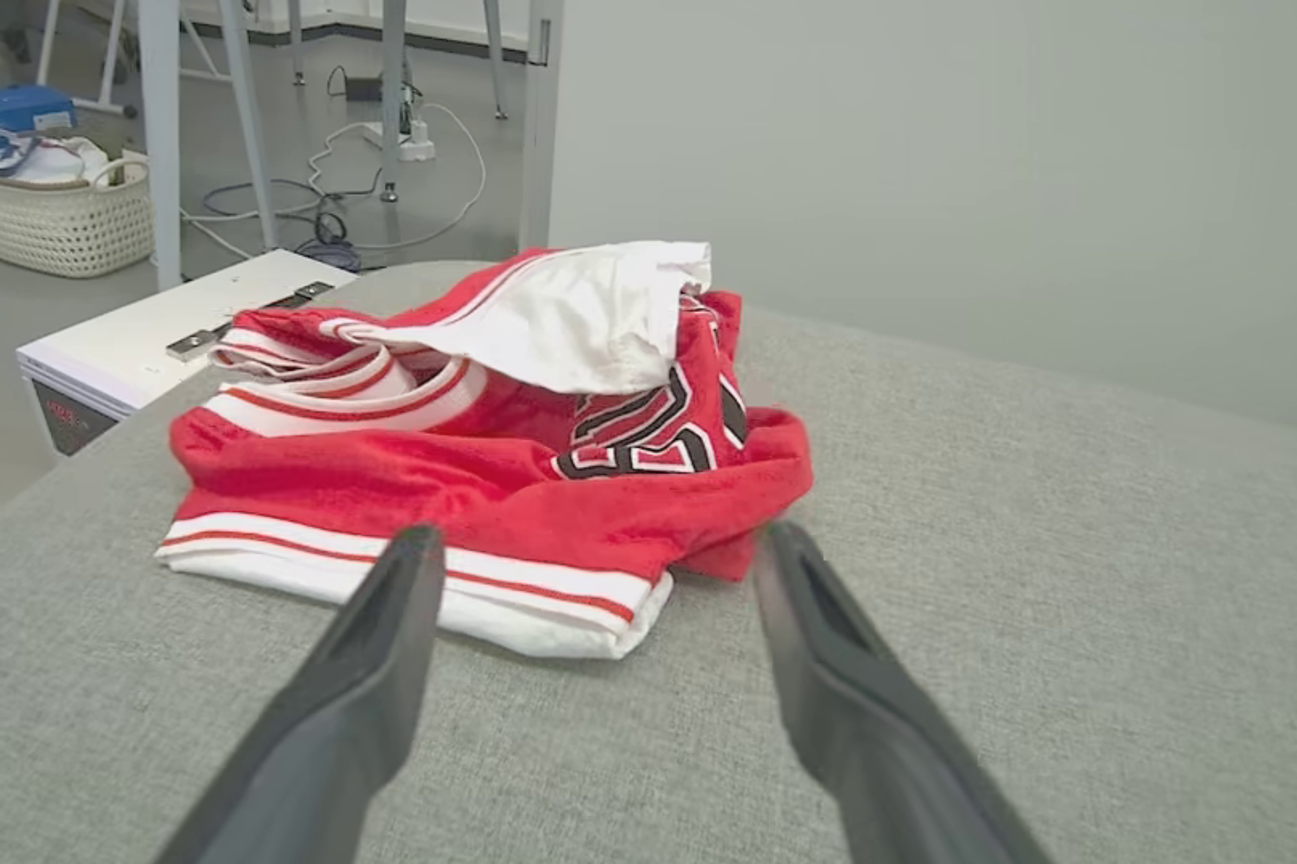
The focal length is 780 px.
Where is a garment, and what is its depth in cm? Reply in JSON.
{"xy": [585, 492], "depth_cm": 24.3}
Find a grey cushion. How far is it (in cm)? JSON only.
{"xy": [1241, 628], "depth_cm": 25.5}
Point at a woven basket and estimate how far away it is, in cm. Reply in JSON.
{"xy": [71, 230], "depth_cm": 115.9}
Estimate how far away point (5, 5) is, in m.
2.040
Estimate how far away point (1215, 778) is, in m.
0.211
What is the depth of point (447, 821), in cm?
19.8
